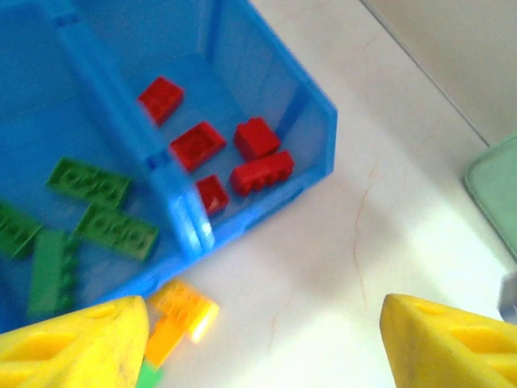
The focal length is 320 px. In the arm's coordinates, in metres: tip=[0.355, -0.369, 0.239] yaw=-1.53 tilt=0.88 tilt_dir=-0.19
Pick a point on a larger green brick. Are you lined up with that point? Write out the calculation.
Larger green brick: pixel (18, 228)
Going straight down, the gripper lands at: (203, 323)
Error right in the image ≈ -0.155 m
Error up in the image ≈ 0.072 m
Image right, in the arm's axes = (cos(yaw), sin(yaw)) = (cos(-1.53), sin(-1.53)) = (0.041, -0.999)
Image up, in the arm's axes = (-sin(yaw), cos(yaw)) = (0.999, 0.041)
Move = error right × image right + error up × image up = -0.155 × (0.041, -0.999) + 0.072 × (0.999, 0.041) = (0.066, 0.158) m
Goal = tip + move = (0.355, -0.369) + (0.066, 0.158) = (0.421, -0.211) m
Distance to move = √(0.066² + 0.158²) = 0.171 m
Lined up (within 0.02 m)? 0.171 ≥ 0.02, so no
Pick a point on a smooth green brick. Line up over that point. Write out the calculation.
Smooth green brick: pixel (51, 297)
Going straight down, the gripper lands at: (203, 323)
Error right in the image ≈ -0.117 m
Error up in the image ≈ 0.019 m
Image right, in the arm's axes = (cos(yaw), sin(yaw)) = (cos(-1.53), sin(-1.53)) = (0.041, -0.999)
Image up, in the arm's axes = (-sin(yaw), cos(yaw)) = (0.999, 0.041)
Move = error right × image right + error up × image up = -0.117 × (0.041, -0.999) + 0.019 × (0.999, 0.041) = (0.014, 0.118) m
Goal = tip + move = (0.355, -0.369) + (0.014, 0.118) = (0.369, -0.251) m
Distance to move = √(0.014² + 0.118²) = 0.119 m
Lined up before the move (within 0.02 m)? 0.119 ≥ 0.02, so no
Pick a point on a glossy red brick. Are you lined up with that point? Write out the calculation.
Glossy red brick: pixel (202, 141)
Going straight down, the gripper lands at: (203, 323)
Error right in the image ≈ -0.012 m
Error up in the image ≈ 0.175 m
Image right, in the arm's axes = (cos(yaw), sin(yaw)) = (cos(-1.53), sin(-1.53)) = (0.041, -0.999)
Image up, in the arm's axes = (-sin(yaw), cos(yaw)) = (0.999, 0.041)
Move = error right × image right + error up × image up = -0.012 × (0.041, -0.999) + 0.175 × (0.999, 0.041) = (0.174, 0.019) m
Goal = tip + move = (0.355, -0.369) + (0.174, 0.019) = (0.529, -0.350) m
Distance to move = √(0.174² + 0.019²) = 0.175 m
Lined up (within 0.02 m)? 0.175 ≥ 0.02, so no
